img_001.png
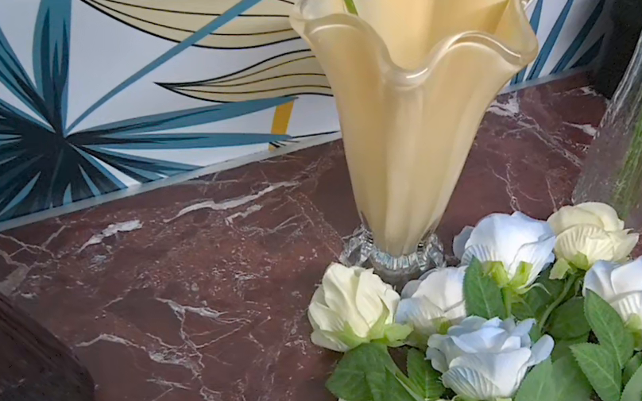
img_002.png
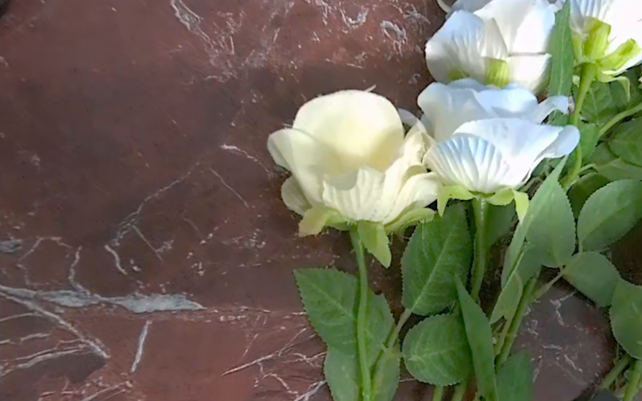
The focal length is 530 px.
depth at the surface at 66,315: 24 centimetres.
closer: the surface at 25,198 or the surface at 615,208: The surface at 25,198.
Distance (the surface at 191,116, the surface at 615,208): 25 centimetres.
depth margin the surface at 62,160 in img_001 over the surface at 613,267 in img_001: 15 centimetres.
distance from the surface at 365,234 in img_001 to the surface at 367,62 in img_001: 18 centimetres.
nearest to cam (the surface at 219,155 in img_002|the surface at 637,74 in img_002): The surface at 219,155 in img_002.
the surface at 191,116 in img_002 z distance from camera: 28 centimetres.
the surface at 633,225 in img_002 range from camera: 32 centimetres.
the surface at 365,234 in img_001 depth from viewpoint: 46 centimetres.
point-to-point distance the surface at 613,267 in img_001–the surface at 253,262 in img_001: 31 centimetres.
